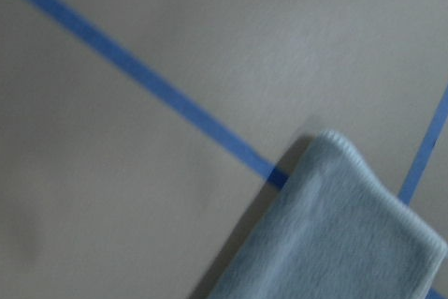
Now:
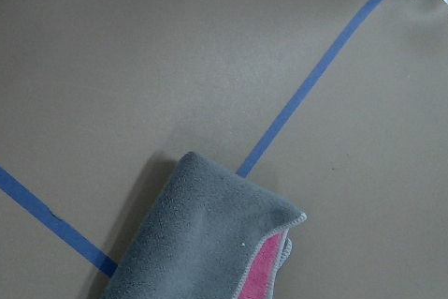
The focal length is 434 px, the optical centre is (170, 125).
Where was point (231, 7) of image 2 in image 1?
out of view
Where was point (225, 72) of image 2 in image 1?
out of view
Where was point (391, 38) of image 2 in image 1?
out of view
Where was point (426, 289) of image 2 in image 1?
out of view
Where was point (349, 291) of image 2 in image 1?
out of view
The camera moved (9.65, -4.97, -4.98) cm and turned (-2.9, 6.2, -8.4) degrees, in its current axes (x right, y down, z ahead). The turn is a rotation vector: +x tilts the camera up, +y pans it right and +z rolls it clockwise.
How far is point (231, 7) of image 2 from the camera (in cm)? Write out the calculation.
In image 1: out of view, so can't triangulate
Depth by eye ≈ 34.3 cm
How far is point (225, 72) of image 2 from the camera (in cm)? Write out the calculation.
In image 1: out of view, so can't triangulate
Depth by eye ≈ 34.2 cm
